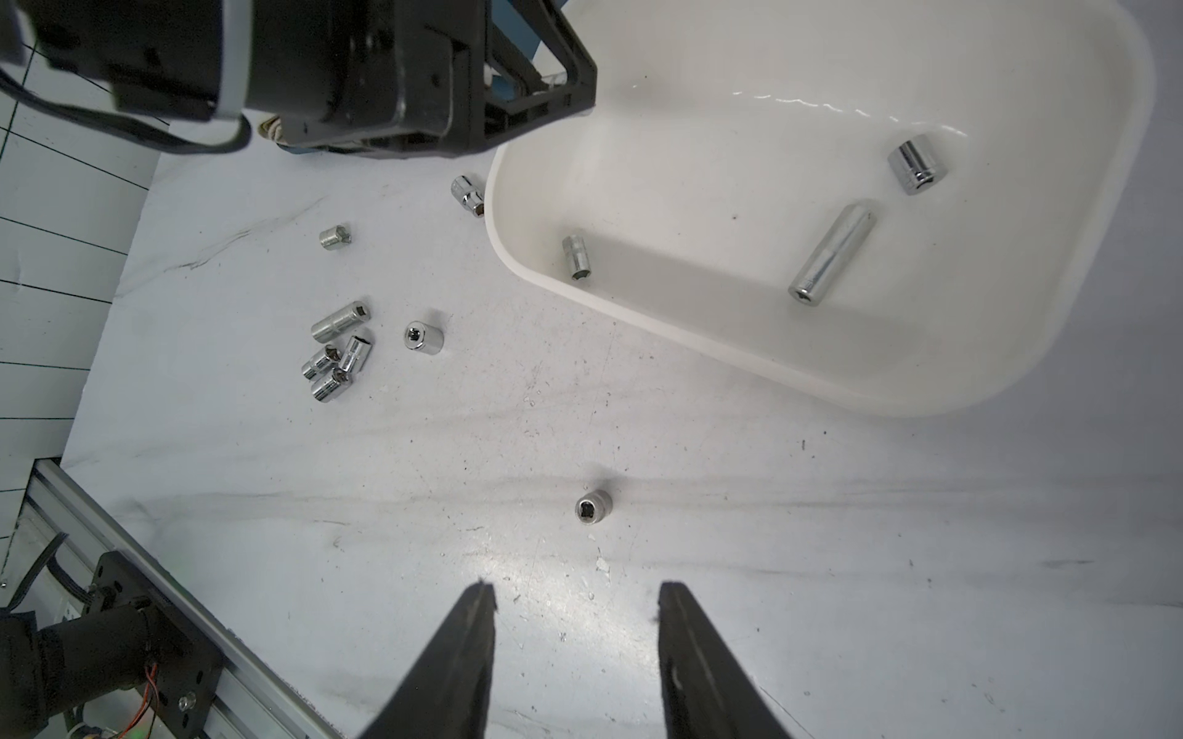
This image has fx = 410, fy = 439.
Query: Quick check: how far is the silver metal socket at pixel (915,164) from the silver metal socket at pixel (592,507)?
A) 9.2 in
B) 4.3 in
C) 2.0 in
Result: A
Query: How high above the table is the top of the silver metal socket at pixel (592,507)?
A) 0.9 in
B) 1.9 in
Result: A
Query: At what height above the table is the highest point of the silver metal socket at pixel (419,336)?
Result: 0.8 in.
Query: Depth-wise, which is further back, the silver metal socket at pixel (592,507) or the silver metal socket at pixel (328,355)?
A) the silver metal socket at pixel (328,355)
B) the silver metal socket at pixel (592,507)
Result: A
